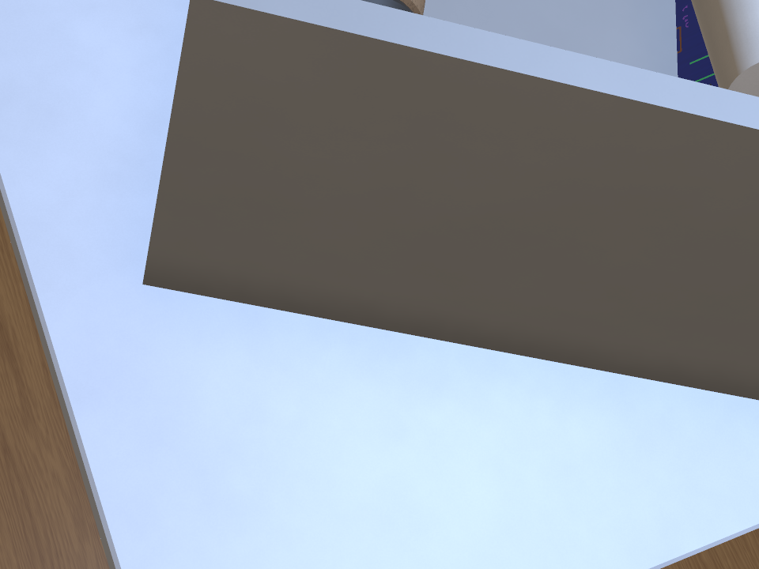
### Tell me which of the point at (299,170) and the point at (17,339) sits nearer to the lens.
point at (299,170)

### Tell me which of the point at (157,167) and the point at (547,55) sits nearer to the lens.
point at (547,55)

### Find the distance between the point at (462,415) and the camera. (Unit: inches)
22.0

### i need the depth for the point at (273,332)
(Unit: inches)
21.8

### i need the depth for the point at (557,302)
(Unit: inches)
20.6

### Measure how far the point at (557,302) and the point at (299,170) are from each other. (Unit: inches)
5.9

